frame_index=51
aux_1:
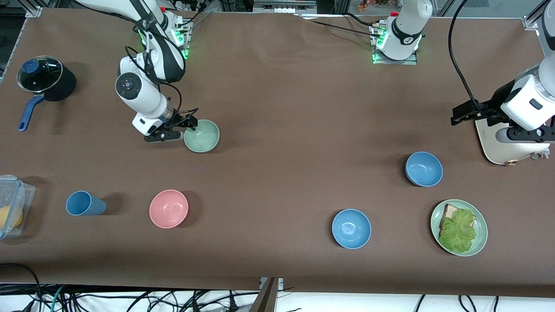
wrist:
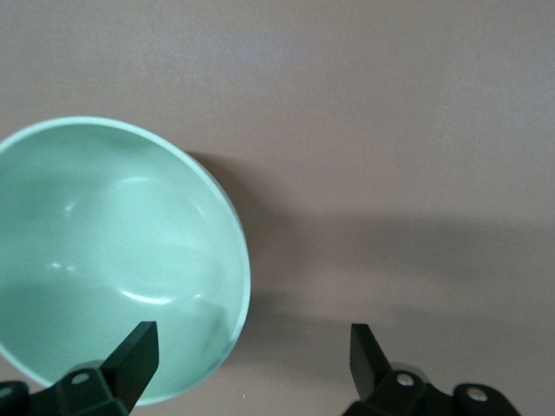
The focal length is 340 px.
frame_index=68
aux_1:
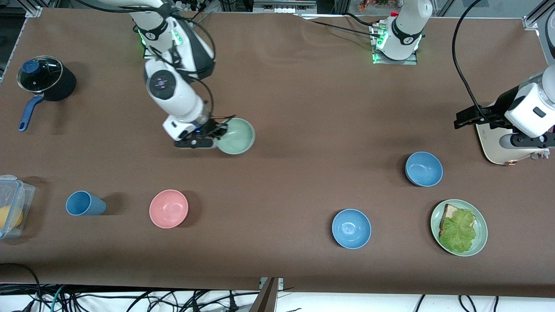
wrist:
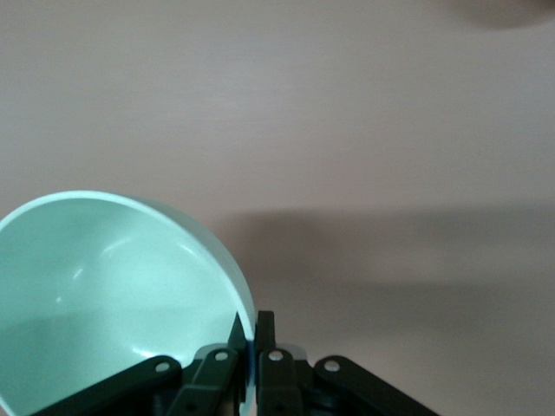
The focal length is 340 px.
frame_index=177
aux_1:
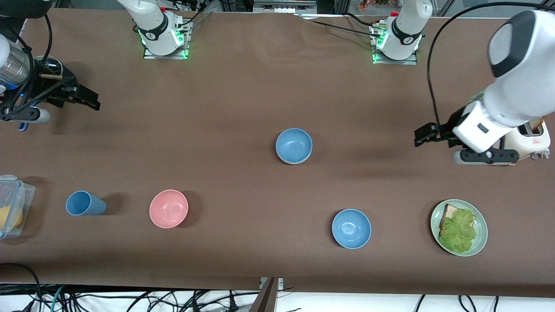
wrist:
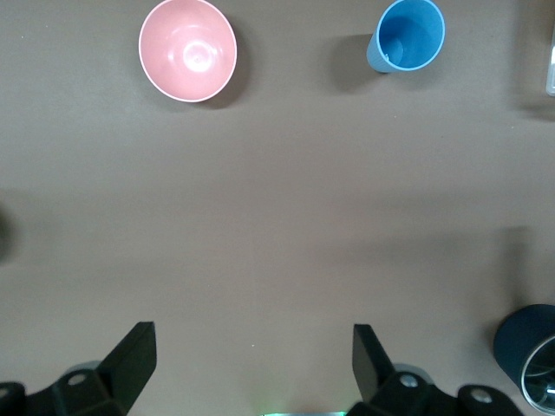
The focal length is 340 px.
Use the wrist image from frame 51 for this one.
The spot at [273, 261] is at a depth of 20.4 cm.
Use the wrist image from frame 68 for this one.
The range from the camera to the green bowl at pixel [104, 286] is 19.4 cm.
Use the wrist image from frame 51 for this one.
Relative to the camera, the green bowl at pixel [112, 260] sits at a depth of 20.0 cm.
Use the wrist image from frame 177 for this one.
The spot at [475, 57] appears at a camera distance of 51.1 cm.
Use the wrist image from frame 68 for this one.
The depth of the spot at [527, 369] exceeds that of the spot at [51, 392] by 10.7 cm.
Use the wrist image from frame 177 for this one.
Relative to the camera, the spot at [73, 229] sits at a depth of 58.0 cm.
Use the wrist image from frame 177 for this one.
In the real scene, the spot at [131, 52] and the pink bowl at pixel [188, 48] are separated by 9.3 cm, point to point.
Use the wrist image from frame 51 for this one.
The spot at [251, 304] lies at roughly 21.0 cm from the camera.
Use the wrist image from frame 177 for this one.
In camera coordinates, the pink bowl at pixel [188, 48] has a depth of 50.2 cm.
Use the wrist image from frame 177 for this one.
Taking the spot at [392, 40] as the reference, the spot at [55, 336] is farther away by 12.2 cm.
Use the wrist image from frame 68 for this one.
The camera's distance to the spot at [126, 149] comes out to 29.7 cm.
